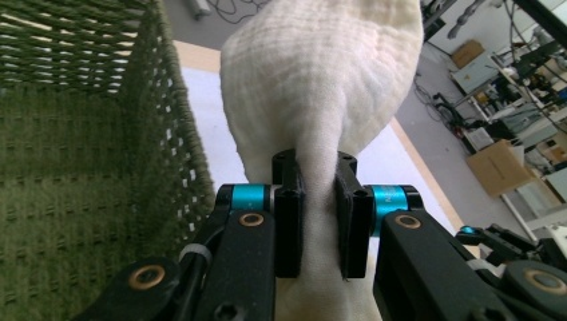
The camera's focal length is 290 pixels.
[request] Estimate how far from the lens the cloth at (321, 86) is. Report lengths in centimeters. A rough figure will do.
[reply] 10 cm
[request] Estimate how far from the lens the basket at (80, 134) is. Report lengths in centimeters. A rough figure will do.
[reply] 24 cm
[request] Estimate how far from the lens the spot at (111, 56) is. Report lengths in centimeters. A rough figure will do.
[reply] 24 cm
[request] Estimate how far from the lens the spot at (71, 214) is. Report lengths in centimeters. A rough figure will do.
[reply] 20 cm
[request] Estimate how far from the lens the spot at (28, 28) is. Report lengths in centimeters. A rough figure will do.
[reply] 20 cm
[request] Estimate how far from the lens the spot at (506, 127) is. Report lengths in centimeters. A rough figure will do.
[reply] 304 cm
